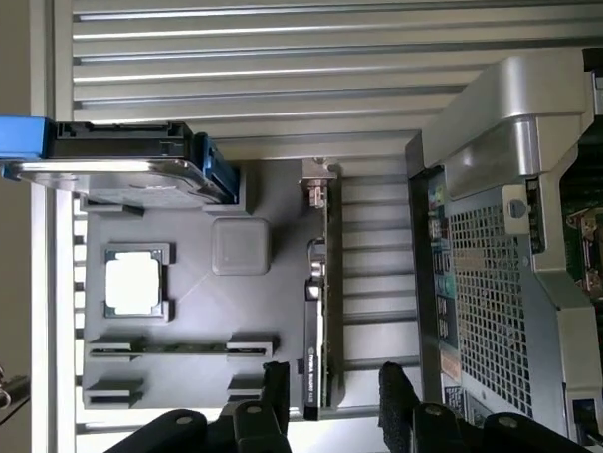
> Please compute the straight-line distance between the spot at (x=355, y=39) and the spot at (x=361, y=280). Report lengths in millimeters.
Straight line: 219 millimeters.
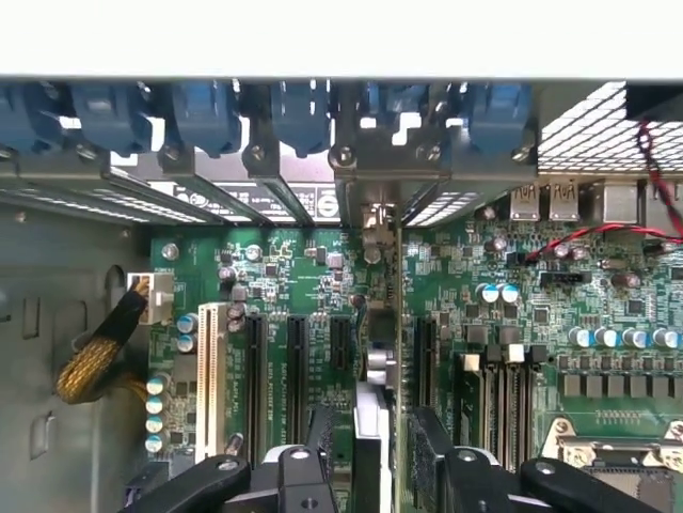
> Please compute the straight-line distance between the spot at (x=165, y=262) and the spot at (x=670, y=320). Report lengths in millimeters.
Straight line: 251 millimeters.
